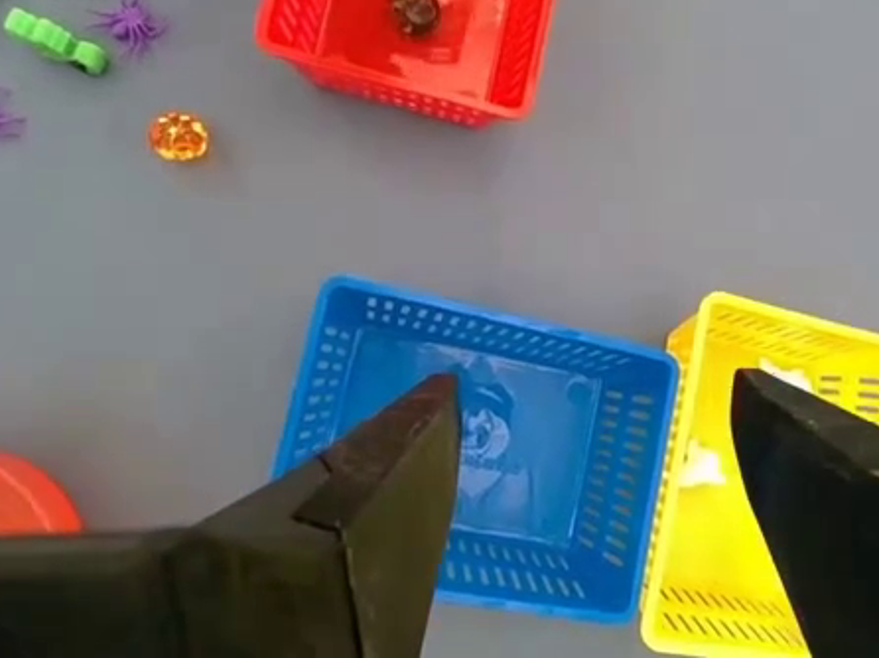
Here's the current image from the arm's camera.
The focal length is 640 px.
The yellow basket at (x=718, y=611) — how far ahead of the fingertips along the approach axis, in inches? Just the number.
5.3
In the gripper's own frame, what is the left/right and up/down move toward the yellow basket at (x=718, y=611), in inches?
3.0 right; 7.4 down
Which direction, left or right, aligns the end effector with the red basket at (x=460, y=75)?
left
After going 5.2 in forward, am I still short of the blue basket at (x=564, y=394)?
yes
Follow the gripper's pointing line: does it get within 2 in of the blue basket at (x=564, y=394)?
no
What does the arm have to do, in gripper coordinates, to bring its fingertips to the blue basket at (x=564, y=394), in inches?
0.2 right; 3.9 down; 7.3 forward
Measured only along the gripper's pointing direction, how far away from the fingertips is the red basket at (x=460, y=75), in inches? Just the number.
9.6
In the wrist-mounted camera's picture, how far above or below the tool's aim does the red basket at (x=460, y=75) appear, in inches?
1.9 up
